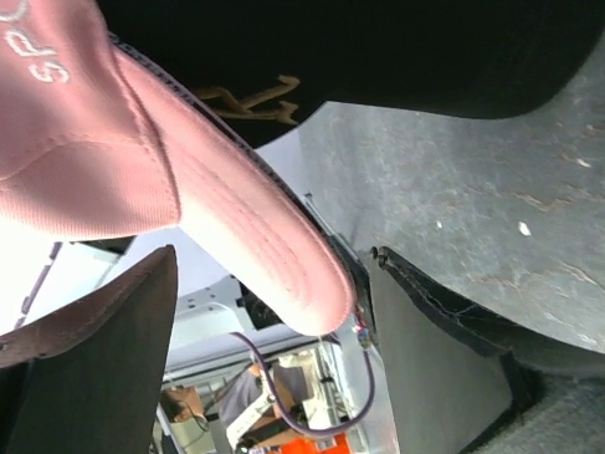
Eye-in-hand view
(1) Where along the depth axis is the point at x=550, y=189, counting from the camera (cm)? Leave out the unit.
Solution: 20.0
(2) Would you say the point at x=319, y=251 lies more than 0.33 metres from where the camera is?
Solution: No.
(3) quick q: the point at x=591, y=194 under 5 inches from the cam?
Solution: No.
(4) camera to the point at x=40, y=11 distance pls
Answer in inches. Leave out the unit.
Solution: 4.2
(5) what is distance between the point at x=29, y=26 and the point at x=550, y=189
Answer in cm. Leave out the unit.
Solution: 19.1
